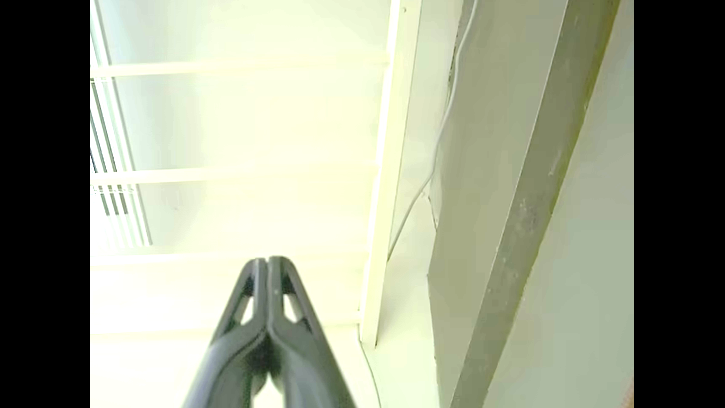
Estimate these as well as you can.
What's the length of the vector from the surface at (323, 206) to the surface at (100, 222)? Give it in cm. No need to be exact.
56cm.
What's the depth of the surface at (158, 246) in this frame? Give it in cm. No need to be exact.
98cm.
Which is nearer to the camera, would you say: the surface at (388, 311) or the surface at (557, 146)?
The surface at (557, 146).
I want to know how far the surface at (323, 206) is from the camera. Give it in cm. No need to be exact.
106cm.
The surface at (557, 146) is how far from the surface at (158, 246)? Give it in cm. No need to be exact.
86cm.
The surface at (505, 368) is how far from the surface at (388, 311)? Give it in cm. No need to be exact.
27cm.
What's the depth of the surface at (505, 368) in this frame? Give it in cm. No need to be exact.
90cm.
